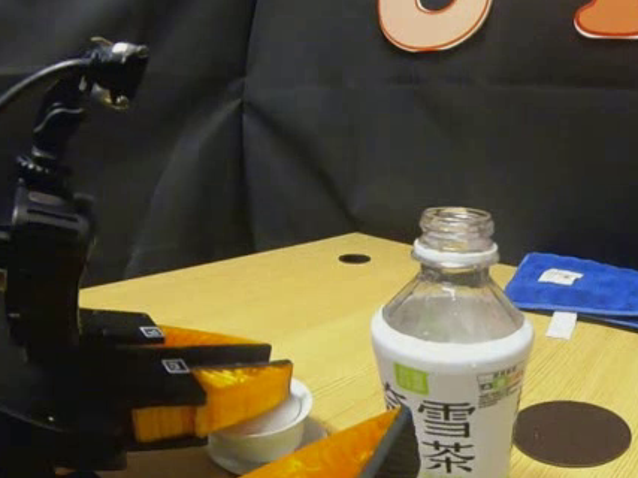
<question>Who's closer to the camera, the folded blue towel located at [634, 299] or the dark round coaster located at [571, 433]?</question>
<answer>The dark round coaster</answer>
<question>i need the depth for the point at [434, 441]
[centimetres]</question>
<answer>17.3 cm</answer>
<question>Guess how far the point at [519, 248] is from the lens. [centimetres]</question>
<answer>67.3 cm</answer>
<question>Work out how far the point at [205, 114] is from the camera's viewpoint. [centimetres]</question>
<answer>103.2 cm</answer>
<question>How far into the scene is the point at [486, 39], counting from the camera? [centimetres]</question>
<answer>61.7 cm</answer>
